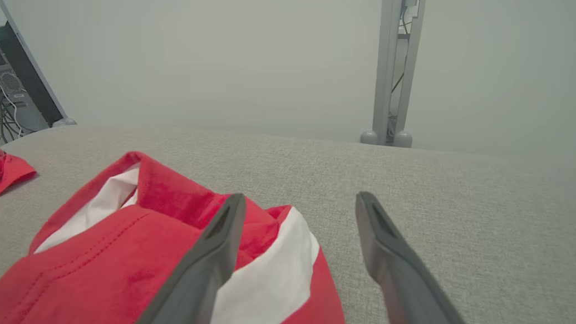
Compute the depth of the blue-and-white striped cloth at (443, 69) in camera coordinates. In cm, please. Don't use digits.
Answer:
Can't see any blue-and-white striped cloth
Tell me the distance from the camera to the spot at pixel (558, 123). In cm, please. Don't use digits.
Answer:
Forty-nine centimetres
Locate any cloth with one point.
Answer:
(79, 266)
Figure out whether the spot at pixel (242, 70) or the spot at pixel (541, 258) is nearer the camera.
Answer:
The spot at pixel (541, 258)
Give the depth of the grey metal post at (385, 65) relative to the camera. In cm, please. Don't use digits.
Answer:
Fifty-five centimetres
